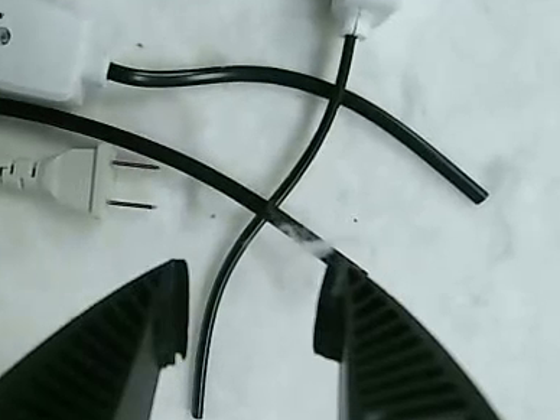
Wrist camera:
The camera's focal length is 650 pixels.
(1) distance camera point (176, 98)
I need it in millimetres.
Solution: 209 mm.
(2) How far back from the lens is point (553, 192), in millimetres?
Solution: 218 mm.
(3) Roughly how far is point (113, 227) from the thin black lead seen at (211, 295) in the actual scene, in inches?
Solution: 1.5 in.
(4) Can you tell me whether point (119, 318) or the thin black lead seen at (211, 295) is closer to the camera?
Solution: Point (119, 318).
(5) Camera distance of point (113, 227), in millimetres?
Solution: 208 mm.
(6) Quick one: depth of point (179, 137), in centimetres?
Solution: 20.9 cm.
